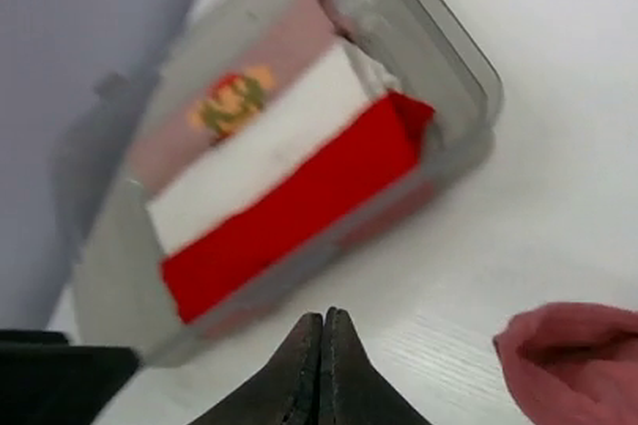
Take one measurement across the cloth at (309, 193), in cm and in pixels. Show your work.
Physical size ≈ 28.4 cm
Opposite edges: (171, 289), (433, 108)
Apparent size = √((433 − 171)² + (289 − 108)²) = 318 px
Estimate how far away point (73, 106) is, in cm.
74.3
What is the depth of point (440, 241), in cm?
51.5
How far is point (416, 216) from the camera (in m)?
0.53
